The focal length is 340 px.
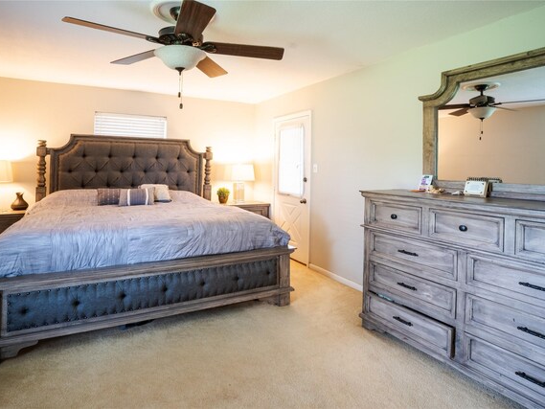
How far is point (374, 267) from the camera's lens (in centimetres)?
268

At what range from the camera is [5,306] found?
2.17 meters

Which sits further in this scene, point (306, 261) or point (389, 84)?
point (306, 261)

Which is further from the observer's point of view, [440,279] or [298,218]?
[298,218]

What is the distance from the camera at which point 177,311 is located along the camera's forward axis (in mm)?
2674

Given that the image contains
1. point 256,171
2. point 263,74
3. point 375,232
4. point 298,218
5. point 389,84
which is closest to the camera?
point 375,232

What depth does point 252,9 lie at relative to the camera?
7.75 feet

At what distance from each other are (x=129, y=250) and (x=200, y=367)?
0.98 metres

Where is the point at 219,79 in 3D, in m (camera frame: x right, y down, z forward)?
(-0.65, -1.53, 4.24)

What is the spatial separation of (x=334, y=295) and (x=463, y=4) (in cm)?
263

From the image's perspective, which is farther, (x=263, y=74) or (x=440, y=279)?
(x=263, y=74)

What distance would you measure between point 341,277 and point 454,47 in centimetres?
249

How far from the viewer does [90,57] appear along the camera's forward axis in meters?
3.44

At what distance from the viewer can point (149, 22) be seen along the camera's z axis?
2595 millimetres

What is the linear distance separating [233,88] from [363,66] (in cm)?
184

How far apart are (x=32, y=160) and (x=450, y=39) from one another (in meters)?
4.82

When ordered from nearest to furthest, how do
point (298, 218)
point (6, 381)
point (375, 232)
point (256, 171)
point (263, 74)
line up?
point (6, 381)
point (375, 232)
point (263, 74)
point (298, 218)
point (256, 171)

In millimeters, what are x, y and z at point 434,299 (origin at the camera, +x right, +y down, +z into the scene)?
(1057, 619, 2256)

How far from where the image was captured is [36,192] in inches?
165

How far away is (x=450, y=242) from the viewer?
7.08 feet

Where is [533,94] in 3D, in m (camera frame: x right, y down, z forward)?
(1.75, -0.74, 2.33)

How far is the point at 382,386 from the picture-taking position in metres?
2.04

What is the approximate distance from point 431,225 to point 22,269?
2.69m
